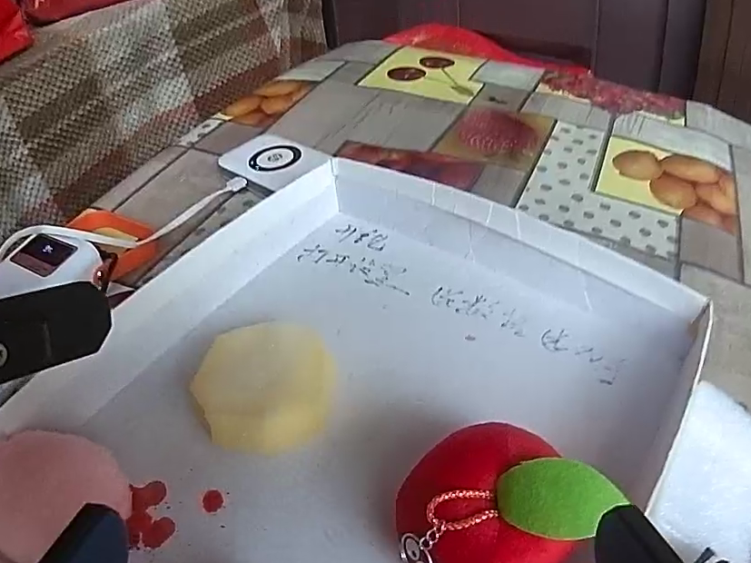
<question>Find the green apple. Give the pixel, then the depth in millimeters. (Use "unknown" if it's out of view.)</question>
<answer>unknown</answer>
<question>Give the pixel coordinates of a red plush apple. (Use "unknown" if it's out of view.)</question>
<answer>(479, 517)</answer>
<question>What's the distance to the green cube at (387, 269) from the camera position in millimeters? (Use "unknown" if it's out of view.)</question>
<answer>unknown</answer>
